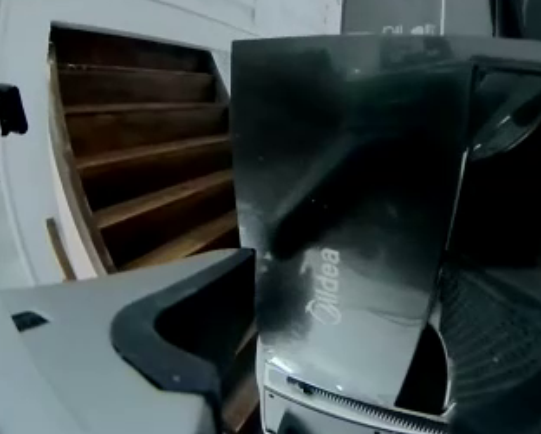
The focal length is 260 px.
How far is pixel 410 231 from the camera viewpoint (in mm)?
71

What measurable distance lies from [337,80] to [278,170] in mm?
36

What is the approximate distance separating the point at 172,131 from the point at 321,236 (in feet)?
5.875

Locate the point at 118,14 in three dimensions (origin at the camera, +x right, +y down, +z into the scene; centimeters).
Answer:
(-94.7, -102.7, 118.6)

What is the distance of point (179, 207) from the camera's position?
1.521 meters

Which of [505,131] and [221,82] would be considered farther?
[221,82]

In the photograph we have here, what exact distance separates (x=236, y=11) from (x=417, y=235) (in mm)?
2759

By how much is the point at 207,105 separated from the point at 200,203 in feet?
2.413

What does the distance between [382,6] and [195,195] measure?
1525 millimetres

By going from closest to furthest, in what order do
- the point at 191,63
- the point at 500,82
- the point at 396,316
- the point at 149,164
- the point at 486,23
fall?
the point at 500,82
the point at 396,316
the point at 486,23
the point at 149,164
the point at 191,63

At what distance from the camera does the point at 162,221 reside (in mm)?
1455

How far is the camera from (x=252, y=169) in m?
0.097

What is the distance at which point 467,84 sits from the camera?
0.151 ft

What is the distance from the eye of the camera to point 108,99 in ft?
4.561

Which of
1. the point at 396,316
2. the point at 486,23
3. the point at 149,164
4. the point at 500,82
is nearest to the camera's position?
the point at 500,82

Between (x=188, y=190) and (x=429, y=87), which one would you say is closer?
(x=429, y=87)

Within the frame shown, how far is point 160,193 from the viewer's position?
1512 millimetres

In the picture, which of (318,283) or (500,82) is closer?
(500,82)

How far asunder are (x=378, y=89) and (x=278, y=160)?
41 mm

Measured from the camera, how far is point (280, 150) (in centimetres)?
8.6

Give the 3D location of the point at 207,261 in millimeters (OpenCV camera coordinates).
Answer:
(-19, 14, 87)

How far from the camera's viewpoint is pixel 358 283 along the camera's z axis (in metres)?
0.089

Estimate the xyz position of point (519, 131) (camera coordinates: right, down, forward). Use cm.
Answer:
(6.5, -1.8, 4.7)
